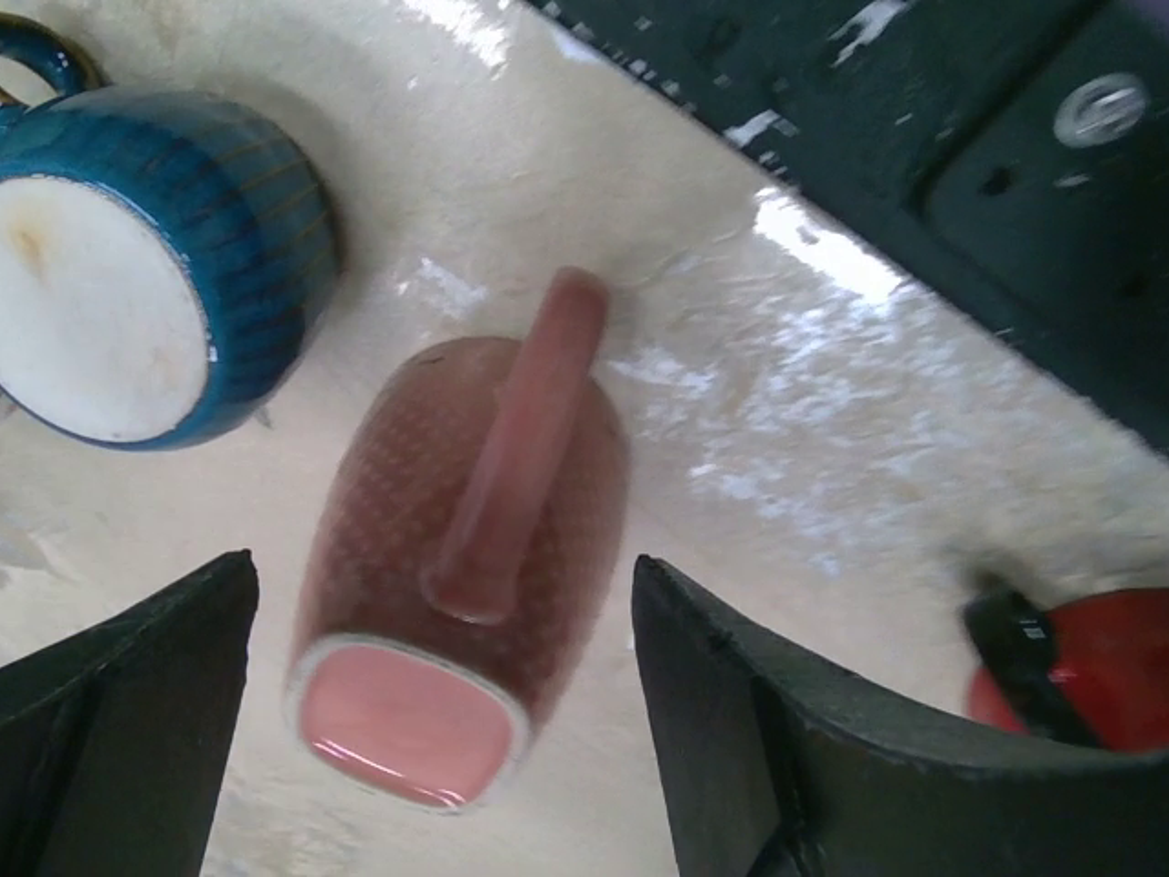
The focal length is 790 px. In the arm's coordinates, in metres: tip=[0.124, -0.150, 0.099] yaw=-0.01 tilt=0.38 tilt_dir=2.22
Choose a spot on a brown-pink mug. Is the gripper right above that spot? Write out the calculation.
Brown-pink mug: at (470, 494)
Spot straight below the gripper: (444, 574)
Gap right in the image ≈ 0.002 m
Gap up in the image ≈ 0.010 m
Image right, in the arm's axes = (cos(yaw), sin(yaw)) = (cos(-0.01), sin(-0.01)) = (1.000, -0.010)
Image up, in the arm's axes = (-sin(yaw), cos(yaw)) = (0.010, 1.000)
Move = gap right × image right + gap up × image up = 0.002 × (1.000, -0.010) + 0.010 × (0.010, 1.000) = (0.002, 0.010) m
Goal = tip + move = (0.124, -0.150) + (0.002, 0.010) = (0.126, -0.140) m
Distance to move = √(0.002² + 0.010²) = 0.010 m
Lined up (within 0.02 m)? 0.010 < 0.02, so yes
